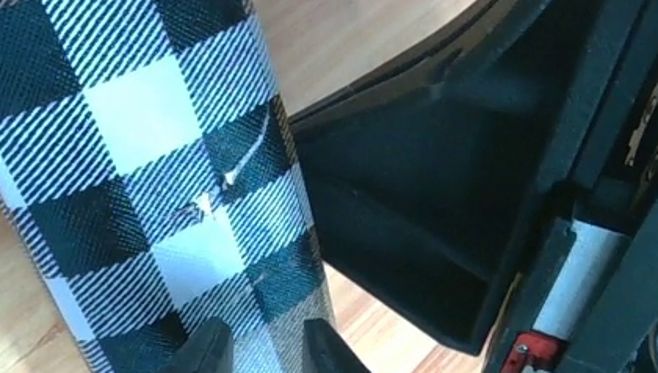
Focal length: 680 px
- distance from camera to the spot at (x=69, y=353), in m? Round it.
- 0.17 meters
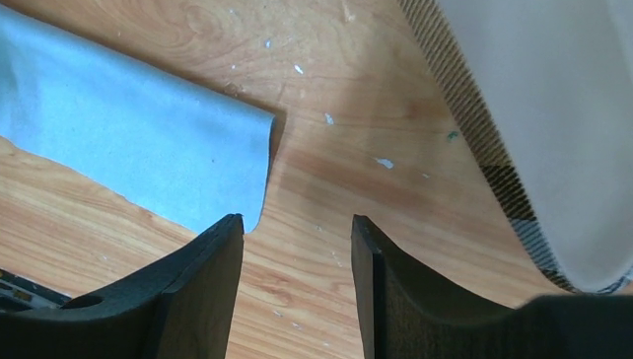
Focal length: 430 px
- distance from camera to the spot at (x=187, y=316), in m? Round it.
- 0.09 meters
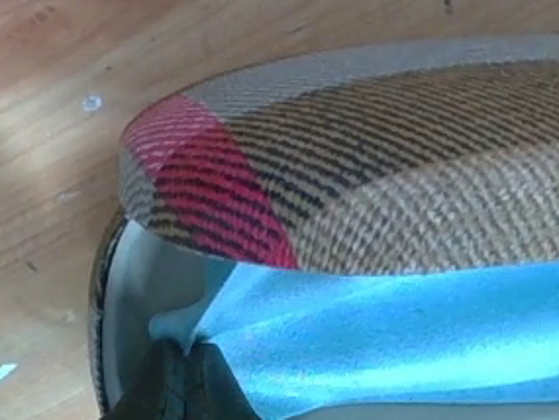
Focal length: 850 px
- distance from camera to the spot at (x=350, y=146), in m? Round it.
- 0.09 meters
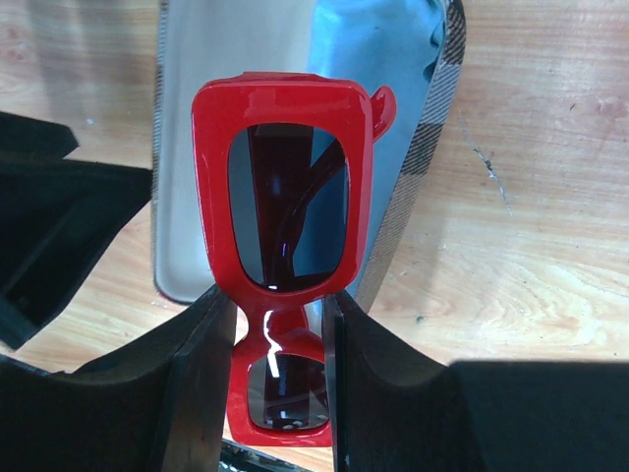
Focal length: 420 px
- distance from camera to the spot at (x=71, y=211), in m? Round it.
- 0.15 meters
